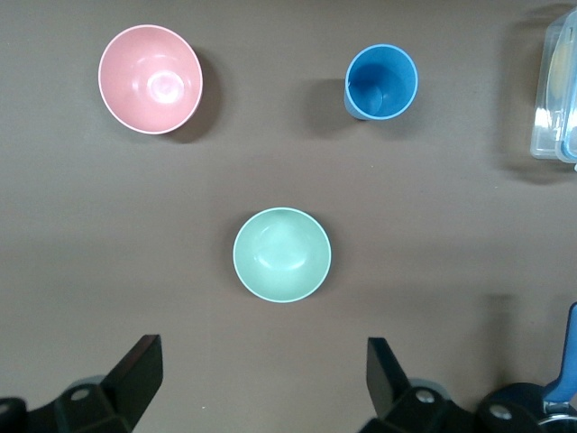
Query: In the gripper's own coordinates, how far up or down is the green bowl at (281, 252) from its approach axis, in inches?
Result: down: 1.4 inches
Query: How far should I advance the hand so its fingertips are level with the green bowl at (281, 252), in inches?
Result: 14.6 inches
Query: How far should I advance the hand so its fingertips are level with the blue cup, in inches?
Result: 13.4 inches
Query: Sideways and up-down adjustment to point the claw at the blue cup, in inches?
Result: right: 5.5 inches, up: 8.2 inches
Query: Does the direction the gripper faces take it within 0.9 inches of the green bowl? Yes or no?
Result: no
